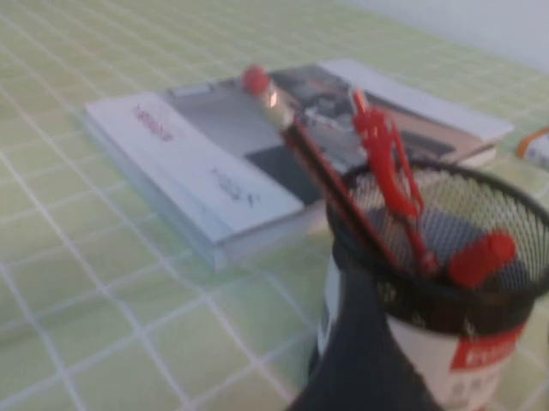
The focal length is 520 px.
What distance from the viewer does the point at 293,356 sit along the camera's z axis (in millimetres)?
265

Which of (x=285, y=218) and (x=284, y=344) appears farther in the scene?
(x=285, y=218)

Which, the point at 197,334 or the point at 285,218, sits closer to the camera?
the point at 197,334

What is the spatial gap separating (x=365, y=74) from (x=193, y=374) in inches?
15.52

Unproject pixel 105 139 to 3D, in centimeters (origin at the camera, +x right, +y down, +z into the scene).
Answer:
(-12.6, -5.7, 40.8)

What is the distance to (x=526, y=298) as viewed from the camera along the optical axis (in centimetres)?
17.7

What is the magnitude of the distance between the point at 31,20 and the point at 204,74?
29.9 centimetres

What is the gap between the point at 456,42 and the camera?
0.760m

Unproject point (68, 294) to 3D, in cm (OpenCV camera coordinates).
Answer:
(-11.1, 4.7, 29.2)

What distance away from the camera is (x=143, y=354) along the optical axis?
26.0 centimetres

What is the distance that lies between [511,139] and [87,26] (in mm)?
556

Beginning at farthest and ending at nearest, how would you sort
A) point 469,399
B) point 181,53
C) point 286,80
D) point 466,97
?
point 181,53 → point 466,97 → point 286,80 → point 469,399

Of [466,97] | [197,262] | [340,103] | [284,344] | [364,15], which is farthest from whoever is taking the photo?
[364,15]

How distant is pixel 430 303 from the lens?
176 millimetres

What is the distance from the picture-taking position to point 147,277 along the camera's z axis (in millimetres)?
306

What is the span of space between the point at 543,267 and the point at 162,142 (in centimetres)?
27.6

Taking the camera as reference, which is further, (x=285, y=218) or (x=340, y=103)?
(x=340, y=103)

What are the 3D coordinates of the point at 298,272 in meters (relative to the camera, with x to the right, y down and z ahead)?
(0.019, 0.038, 0.318)

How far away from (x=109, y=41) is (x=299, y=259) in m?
0.472

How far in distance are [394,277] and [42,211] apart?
0.266m

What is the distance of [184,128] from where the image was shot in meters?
0.411

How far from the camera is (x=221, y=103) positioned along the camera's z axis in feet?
1.501

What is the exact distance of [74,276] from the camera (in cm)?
30.3
